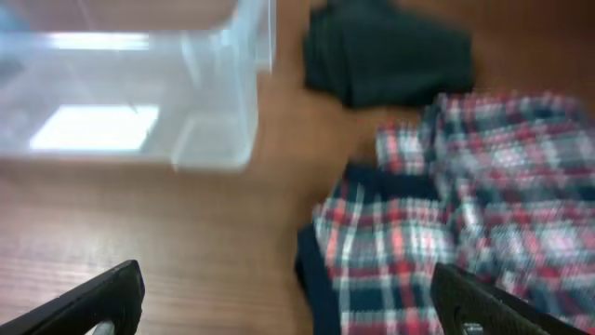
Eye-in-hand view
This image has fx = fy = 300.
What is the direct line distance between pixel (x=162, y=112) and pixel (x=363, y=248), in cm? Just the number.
17.9
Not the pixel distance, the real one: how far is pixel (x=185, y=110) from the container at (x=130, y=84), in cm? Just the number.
3.9
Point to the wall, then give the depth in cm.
wall not found
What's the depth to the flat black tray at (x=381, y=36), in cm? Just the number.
no flat black tray in this image
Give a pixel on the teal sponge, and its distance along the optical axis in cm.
no teal sponge visible
